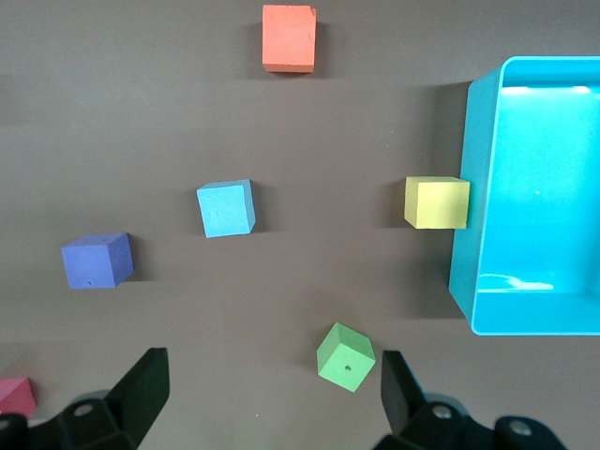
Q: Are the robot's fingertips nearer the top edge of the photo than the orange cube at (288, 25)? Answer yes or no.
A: no
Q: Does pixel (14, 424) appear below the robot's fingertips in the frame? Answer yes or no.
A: yes
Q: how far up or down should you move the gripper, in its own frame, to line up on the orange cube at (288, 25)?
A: up by 10.0 inches
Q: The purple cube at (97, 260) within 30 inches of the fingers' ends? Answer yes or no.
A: yes
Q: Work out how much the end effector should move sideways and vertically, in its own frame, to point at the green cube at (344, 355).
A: right by 2.9 inches; down by 6.3 inches
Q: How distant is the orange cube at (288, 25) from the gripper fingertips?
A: 14.6 inches
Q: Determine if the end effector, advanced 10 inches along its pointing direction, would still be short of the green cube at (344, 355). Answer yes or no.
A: yes
